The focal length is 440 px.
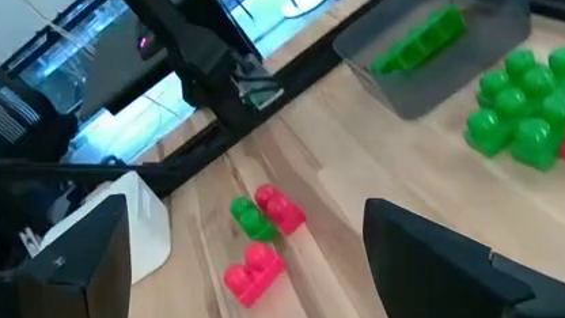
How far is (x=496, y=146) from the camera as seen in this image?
1.437ft

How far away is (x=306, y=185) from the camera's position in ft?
1.828

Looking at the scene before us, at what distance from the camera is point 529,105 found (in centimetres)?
42.9

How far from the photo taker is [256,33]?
3.012 m

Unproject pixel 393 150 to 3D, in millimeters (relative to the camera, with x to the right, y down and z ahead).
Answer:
(125, -11, 520)

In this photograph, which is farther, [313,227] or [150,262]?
[150,262]

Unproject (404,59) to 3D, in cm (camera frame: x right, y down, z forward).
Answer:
(14.0, -11.7, 52.7)

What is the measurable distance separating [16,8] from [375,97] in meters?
2.970

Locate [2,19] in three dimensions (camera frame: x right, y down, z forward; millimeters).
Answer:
(-1857, -921, 2703)

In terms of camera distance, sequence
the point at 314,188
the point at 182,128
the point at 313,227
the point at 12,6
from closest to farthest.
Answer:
1. the point at 313,227
2. the point at 314,188
3. the point at 182,128
4. the point at 12,6

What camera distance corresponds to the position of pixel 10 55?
282.5 cm

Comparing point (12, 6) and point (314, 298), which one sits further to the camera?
point (12, 6)

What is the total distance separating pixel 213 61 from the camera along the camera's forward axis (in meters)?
0.611

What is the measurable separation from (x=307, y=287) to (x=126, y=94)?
2.451ft

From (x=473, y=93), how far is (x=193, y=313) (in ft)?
1.330

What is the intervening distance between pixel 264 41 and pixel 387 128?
8.003 feet

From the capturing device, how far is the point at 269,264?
477 millimetres

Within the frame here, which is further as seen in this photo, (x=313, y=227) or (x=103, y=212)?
(x=313, y=227)

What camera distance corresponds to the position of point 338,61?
2.286ft

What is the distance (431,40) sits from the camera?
1.723ft

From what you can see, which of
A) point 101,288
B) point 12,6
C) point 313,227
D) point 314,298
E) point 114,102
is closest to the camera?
point 101,288

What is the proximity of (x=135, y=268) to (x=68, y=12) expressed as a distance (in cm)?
277.3

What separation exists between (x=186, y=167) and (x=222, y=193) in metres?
0.097
